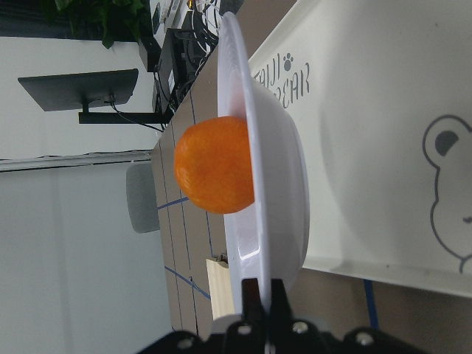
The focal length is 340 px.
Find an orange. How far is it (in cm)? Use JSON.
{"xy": [212, 158], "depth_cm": 16.7}
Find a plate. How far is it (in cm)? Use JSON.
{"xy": [268, 232], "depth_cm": 13.0}
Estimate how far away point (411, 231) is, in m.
0.25
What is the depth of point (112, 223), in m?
2.32
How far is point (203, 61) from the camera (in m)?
0.76
